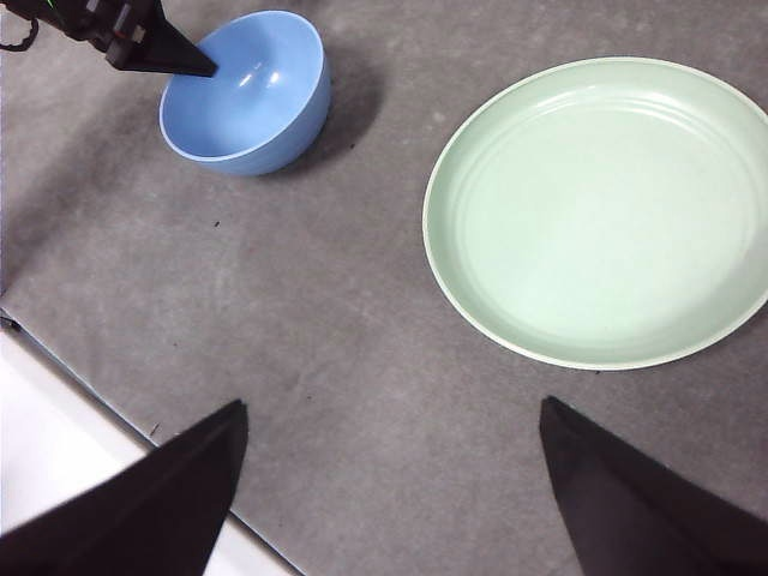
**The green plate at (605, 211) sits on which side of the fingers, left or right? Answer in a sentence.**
To line up with the green plate at (605, 211), the gripper must shift right.

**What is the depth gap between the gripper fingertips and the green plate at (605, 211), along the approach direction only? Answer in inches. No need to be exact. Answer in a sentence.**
Along the tool axis, the green plate at (605, 211) sits beyond the tool tip by 9 in.

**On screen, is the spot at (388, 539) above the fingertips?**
No.

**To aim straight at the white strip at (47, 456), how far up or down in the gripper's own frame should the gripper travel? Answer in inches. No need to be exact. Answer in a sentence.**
According to the wrist camera, the white strip at (47, 456) sits relative to the claw's center line at 7 in down.

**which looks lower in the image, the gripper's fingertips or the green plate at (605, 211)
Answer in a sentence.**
The gripper's fingertips are lower in the image.

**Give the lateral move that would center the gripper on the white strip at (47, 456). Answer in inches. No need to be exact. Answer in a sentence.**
With respect to the gripper tips, the lateral displacement of the white strip at (47, 456) is 10 in left.

